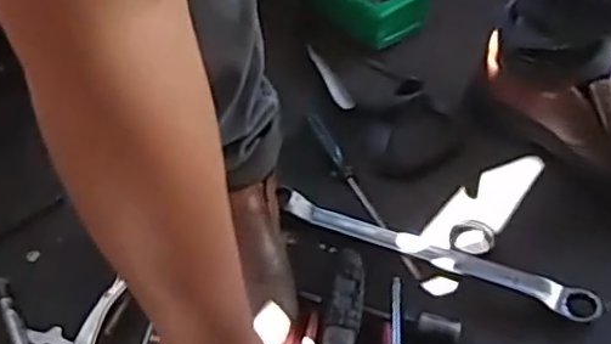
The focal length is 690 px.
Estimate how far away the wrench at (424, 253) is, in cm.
67.4
